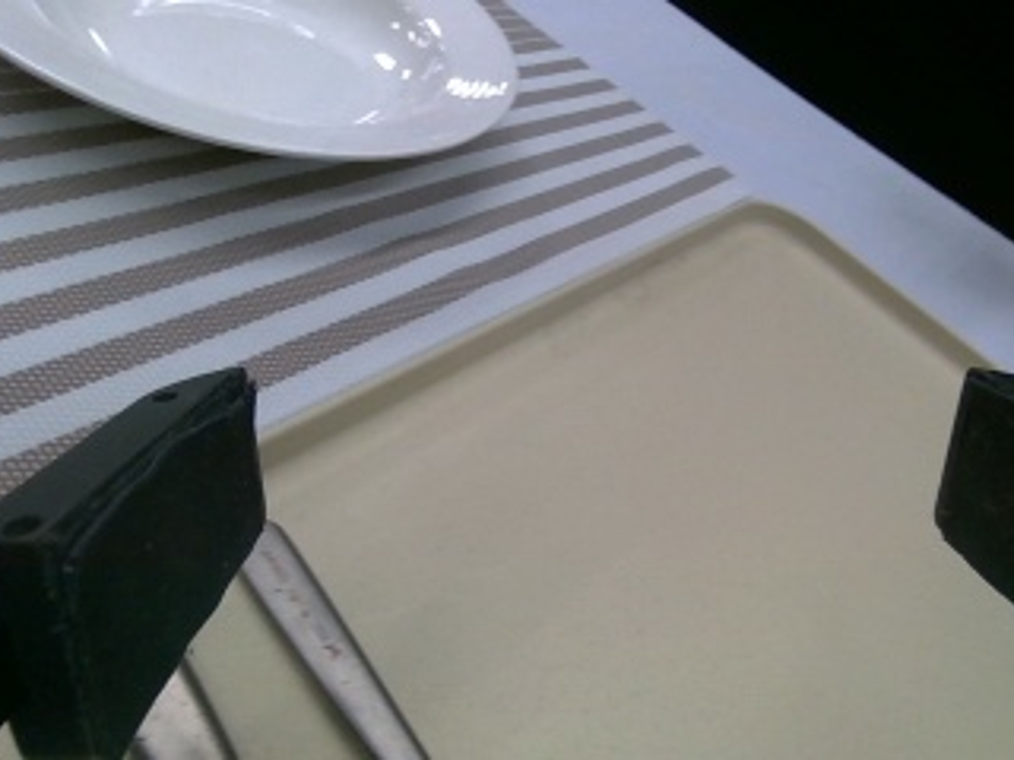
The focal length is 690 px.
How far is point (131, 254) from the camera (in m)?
0.205
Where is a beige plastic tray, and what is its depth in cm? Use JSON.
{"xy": [603, 514], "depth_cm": 20.1}
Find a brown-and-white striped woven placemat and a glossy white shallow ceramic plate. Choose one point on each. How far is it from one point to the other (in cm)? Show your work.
Brown-and-white striped woven placemat: pixel (99, 258), depth ≈ 20.0 cm
Glossy white shallow ceramic plate: pixel (289, 77), depth ≈ 28.6 cm
Offset in the image plane ≈ 9.4 cm
Depth offset = 28.6 − 20.0 = 8.6 cm
Total distance = √(offset in the image plane² + depth offset²) = √(9.4² + 8.6²) = 12.7 cm
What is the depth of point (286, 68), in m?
0.289
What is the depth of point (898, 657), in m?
0.206
